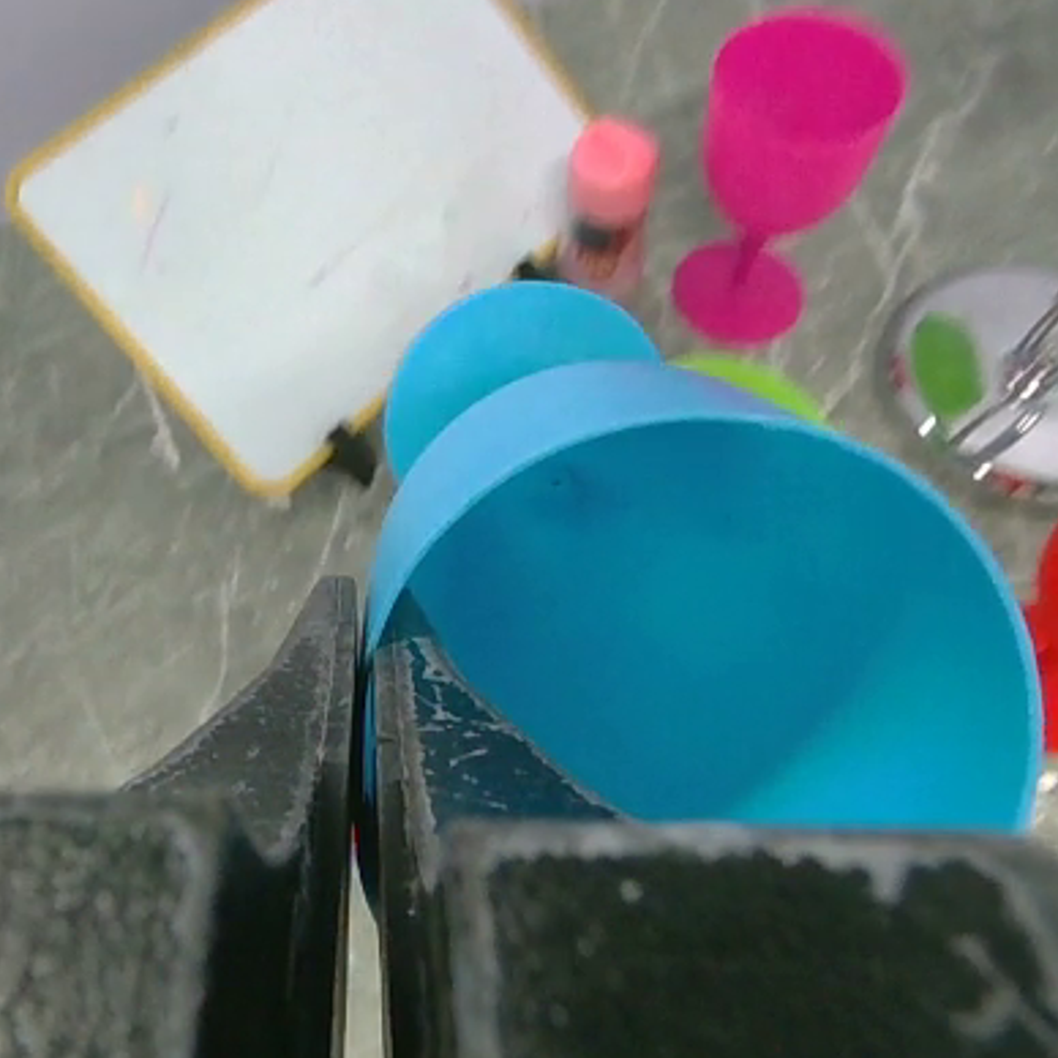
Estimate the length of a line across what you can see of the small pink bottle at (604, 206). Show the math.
Physical size: about 3.9 cm
Edge pixels: (570, 202), (648, 213)
Size in pixels = sqrt((648 - 570)^2 + (213 - 202)^2) = 79 px
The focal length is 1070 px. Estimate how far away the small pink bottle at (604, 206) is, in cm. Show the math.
Distance = focal length * physical size / size in pixels = 1070 * 3.9 / 79 = 52.8 cm
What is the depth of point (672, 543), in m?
0.183
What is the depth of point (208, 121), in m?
0.556
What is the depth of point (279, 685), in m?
0.103
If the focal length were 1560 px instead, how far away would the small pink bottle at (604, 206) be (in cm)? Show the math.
Distance = focal length * physical size / size in pixels = 1560 * 3.9 / 79 = 77.0 cm
